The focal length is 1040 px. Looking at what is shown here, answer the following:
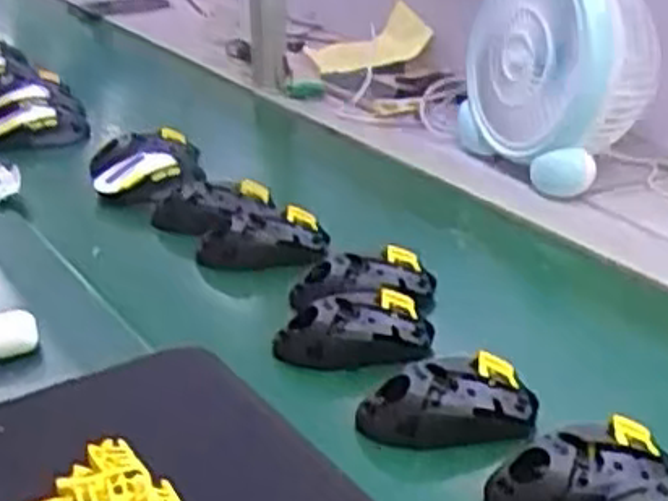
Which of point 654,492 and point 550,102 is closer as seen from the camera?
point 654,492

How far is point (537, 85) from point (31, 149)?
22.03 inches

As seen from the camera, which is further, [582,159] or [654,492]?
[582,159]

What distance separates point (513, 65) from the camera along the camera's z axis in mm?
1057

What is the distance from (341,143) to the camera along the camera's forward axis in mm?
1224

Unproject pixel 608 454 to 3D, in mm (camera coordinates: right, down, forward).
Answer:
(161, 119, 599)

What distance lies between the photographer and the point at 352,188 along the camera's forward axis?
1135 millimetres

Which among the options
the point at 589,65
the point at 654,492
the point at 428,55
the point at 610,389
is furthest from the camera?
the point at 428,55

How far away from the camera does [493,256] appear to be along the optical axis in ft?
3.17

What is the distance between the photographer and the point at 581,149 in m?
1.05

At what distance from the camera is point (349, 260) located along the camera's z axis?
0.84 metres

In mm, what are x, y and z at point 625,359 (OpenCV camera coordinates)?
(250, 93, 880)

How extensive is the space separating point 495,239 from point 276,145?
1.461ft

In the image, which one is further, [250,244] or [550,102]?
[550,102]

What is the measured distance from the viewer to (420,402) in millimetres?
665

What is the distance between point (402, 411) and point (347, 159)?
22.07 inches

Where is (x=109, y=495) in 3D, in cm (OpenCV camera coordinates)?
(-12.6, 13.7, 58.0)

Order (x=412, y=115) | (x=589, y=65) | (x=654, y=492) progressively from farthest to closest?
(x=412, y=115) > (x=589, y=65) > (x=654, y=492)

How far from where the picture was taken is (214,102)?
1447 millimetres

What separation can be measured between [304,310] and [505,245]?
0.27m

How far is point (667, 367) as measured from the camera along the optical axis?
2.797ft

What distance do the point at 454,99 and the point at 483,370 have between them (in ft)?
1.88

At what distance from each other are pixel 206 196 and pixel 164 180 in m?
0.08
